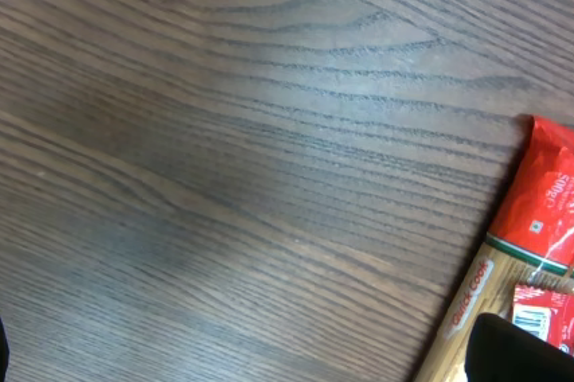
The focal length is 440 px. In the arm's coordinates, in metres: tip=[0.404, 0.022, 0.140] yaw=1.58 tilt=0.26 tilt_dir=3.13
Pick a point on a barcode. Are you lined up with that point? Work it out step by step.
Barcode: at (531, 318)
Spot straight below the gripper: (227, 193)
Offset right in the picture ≈ 0.151 m
Offset up in the picture ≈ -0.052 m
Picture right, in the arm's axes = (cos(yaw), sin(yaw)) = (cos(1.58), sin(1.58)) = (-0.009, 1.000)
Picture up, in the arm's axes = (-sin(yaw), cos(yaw)) = (-1.000, -0.009)
Move = offset right * picture right + offset up * picture up = 0.151 * (-0.009, 1.000) + (-0.052) * (-1.000, -0.009) = (0.051, 0.151) m
Target = tip + move = (0.404, 0.022) + (0.051, 0.151) = (0.455, 0.173) m
Length of the move = sqrt(0.051^2 + 0.151^2) = 0.159 m
Lined up (within 0.02 m)? 0.159 >= 0.02, so no
